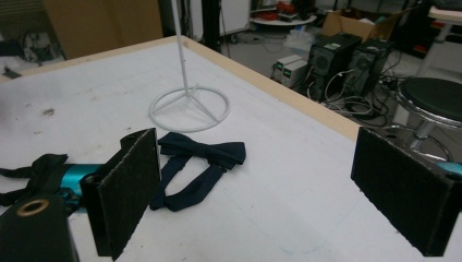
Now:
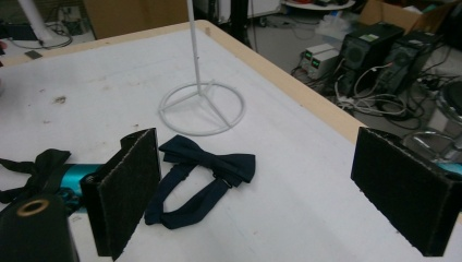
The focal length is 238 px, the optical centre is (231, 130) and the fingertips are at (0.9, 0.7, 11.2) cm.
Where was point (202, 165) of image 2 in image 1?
[197, 155]
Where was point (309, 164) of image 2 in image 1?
[293, 146]
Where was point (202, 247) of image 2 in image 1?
[205, 223]
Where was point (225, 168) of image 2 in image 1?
[218, 154]
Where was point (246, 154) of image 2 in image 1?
[236, 142]
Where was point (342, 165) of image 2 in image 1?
[321, 144]
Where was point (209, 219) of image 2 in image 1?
[209, 200]
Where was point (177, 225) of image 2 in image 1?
[180, 207]
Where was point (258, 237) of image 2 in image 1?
[256, 209]
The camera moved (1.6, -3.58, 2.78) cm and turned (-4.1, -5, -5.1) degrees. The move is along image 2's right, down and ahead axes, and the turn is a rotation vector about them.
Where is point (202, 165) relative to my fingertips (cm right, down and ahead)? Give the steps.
Match in image 1: (197, 155)
Lens distortion: small
Corrected for the turn = (197, 155) rotated by (4.1, 5, 5.1) degrees = (217, 136)
Shift in y = 136 - 165 = -29 px
Pixels from centre = 136 - 130 = 6 px
Depth = (focal length * move down - pixels from centre * move ahead) / shift = (238 * (-3.58) - 6 * 2.78) / (-29) = (-852.04 - 16.68) / (-29) = -868.72 / (-29) = 30.0 cm
Right of the camera = (x - centre x) * depth / focal length = (202 - 231) * 30.0 / 238 = -3.7 cm
Down from the camera = (y - centre y) * depth / focal length = (165 - 130) * 30.0 / 238 = 4.4 cm
From the fingertips = (right, down, depth) - fingertips = (-3.7, 4.4, 30.0) - (0.9, 0.7, 11.2) = (-4.6, 3.7, 18.8) cm
If I closed now, would that point be between the fingertips? no
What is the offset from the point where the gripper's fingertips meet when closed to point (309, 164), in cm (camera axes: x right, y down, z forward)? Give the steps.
Match in image 1: (293, 146)
Lens distortion: small
Corrected for the turn = (293, 146) rotated by (4.1, 5, 5.1) degrees = (315, 136)
Shift in y = 136 - 164 = -28 px
Pixels from centre = 136 - 130 = 6 px
Depth = (focal length * move down - pixels from centre * move ahead) / shift = (238 * (-3.58) - 6 * 2.78) / (-28) = (-852.04 - 16.68) / (-28) = -868.72 / (-28) = 31.0 cm
Right of the camera = (x - centre x) * depth / focal length = (309 - 231) * 31.0 / 238 = 10.2 cm
Down from the camera = (y - centre y) * depth / focal length = (164 - 130) * 31.0 / 238 = 4.4 cm
From the fingertips = (right, down, depth) - fingertips = (10.2, 4.4, 31.0) - (0.9, 0.7, 11.2) = (9.3, 3.7, 19.8) cm
If I closed now, would that point be between the fingertips? no
